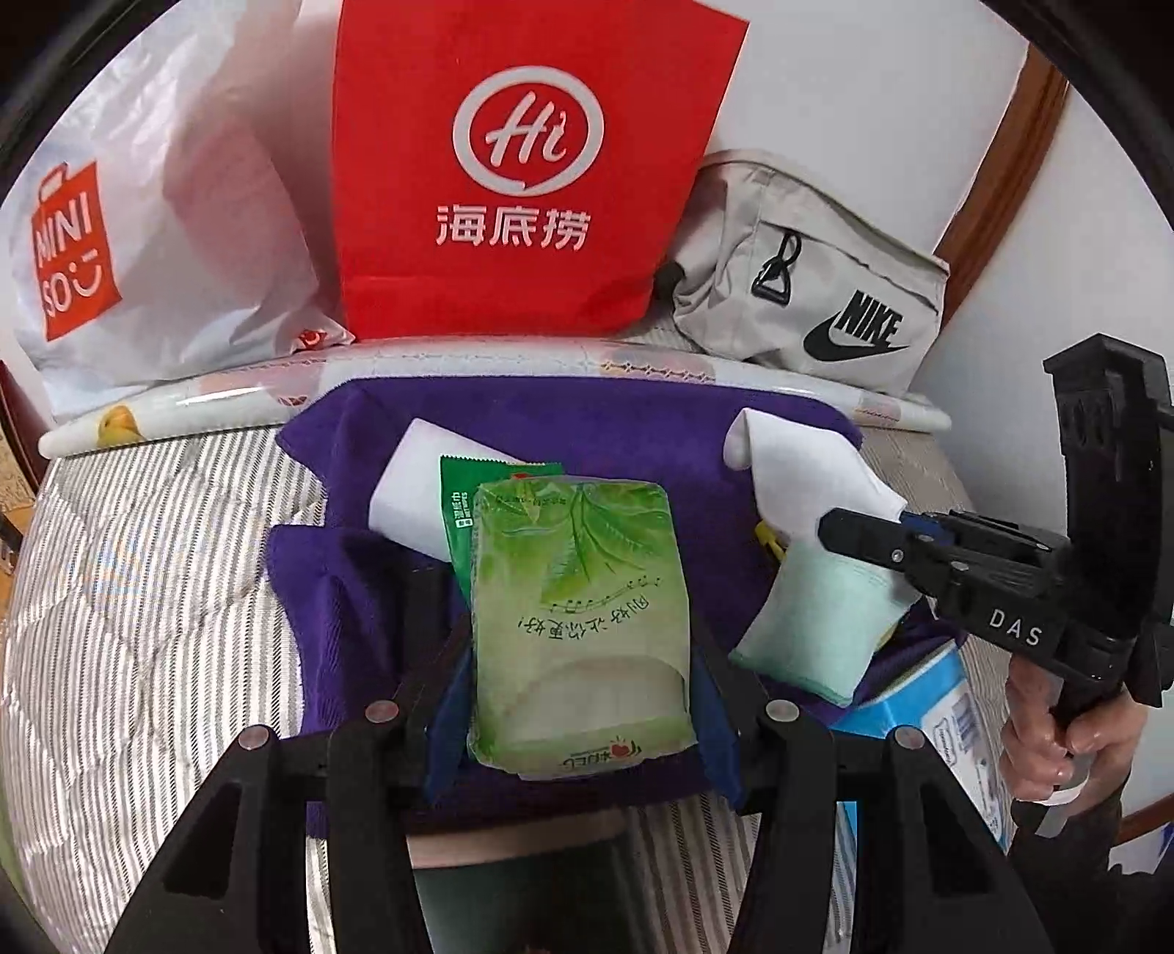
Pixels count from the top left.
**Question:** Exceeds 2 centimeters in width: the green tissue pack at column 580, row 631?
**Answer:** Yep.

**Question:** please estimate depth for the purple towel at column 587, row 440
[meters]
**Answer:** The depth is 0.260 meters.

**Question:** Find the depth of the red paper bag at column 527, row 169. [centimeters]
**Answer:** 20.5 centimeters, roughly.

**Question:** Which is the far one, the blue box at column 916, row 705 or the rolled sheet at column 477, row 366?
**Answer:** I'd go with the rolled sheet.

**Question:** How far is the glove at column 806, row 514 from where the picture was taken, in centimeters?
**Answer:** I'd estimate 17.8 centimeters.

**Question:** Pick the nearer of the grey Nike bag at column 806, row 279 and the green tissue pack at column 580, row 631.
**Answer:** the green tissue pack

